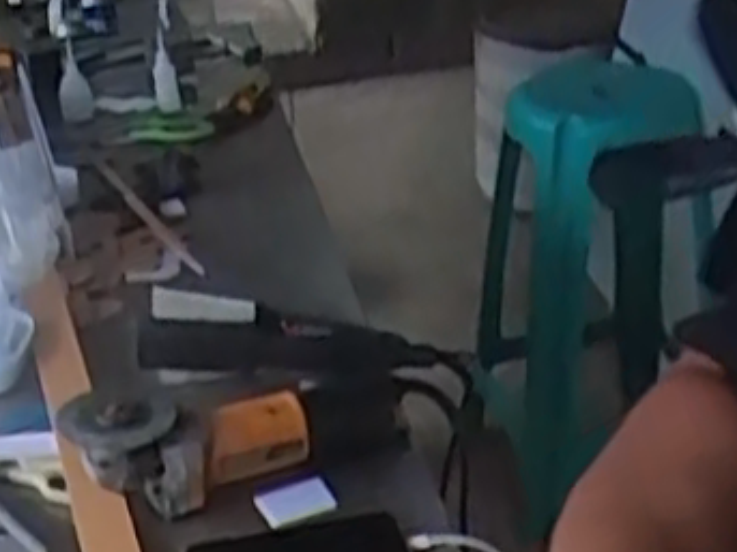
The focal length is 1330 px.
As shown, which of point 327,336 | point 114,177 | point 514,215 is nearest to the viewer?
point 327,336

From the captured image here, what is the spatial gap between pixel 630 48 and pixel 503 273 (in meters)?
0.615

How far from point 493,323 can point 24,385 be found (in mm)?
1121

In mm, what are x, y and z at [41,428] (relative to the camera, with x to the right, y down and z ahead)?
(-282, 132, 1137)

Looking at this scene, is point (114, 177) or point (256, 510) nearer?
point (256, 510)

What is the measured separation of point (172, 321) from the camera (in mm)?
1205

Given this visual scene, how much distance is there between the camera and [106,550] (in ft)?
3.099

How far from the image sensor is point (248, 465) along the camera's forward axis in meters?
1.024

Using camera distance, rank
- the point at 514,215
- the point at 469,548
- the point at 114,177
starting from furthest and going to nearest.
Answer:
1. the point at 514,215
2. the point at 114,177
3. the point at 469,548

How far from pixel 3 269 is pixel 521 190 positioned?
100.1 cm

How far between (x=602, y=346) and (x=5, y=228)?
3.835 feet

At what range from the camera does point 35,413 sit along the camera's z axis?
1.163m

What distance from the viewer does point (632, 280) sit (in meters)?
2.184

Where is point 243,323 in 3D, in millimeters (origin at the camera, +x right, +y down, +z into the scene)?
(-113, 43, 1204)

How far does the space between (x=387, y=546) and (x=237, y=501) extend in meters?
0.122

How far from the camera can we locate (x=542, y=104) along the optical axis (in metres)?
2.032

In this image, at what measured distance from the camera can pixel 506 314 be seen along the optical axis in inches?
86.74

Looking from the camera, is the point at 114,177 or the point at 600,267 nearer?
the point at 114,177

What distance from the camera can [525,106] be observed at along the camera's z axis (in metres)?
2.014

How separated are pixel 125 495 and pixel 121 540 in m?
0.044

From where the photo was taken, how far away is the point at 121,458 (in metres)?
0.977

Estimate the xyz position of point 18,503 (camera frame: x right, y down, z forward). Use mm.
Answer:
(-279, 182, 1050)

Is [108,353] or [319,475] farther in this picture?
[108,353]
